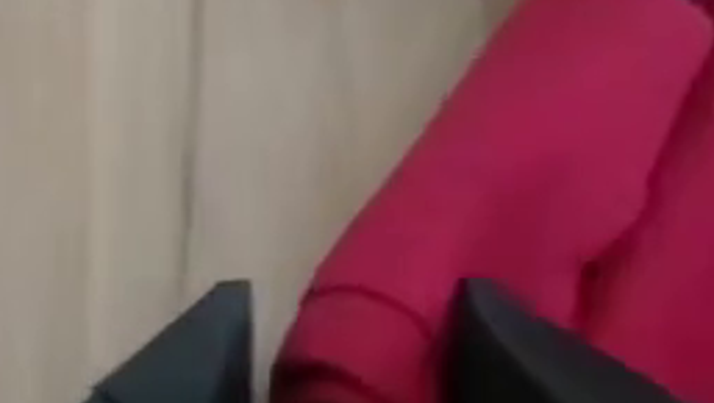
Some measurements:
**Question:** Is the spot at pixel 56,37 further away from the camera than the spot at pixel 15,346? Answer yes or no.
**Answer:** Yes

**Question:** I'd like the distance from the camera to the spot at pixel 545,284. (Unit: cm) Just the number.
**Answer:** 11.8

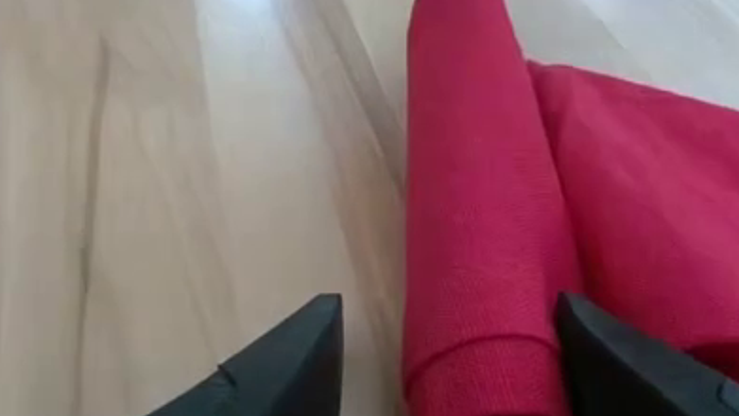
**Question:** Is the spot at pixel 532,309 further away from the camera than the spot at pixel 303,362? Answer yes or no.
**Answer:** Yes

**Question:** I'd like the distance from the camera to the spot at pixel 605,99. (Unit: cm) Just the number.
**Answer:** 16.1

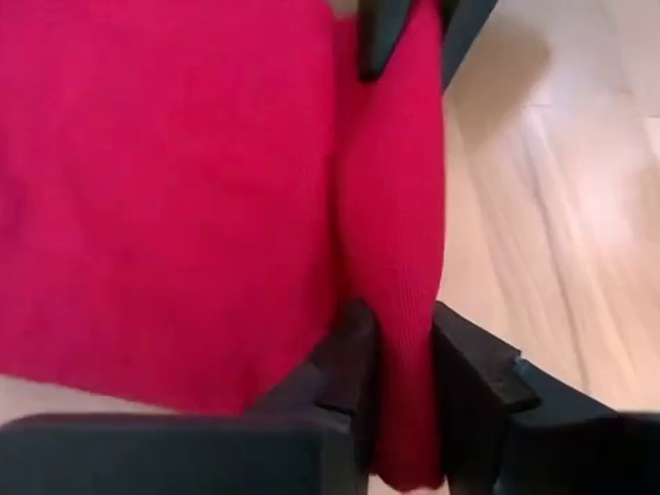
**Question:** Is the spot at pixel 425,33 further away from the camera than the spot at pixel 398,376? Answer yes or no.
**Answer:** Yes

**Question:** I'd like the distance from the camera to the spot at pixel 470,411. (Unit: cm) Just the number.
**Answer:** 7.0

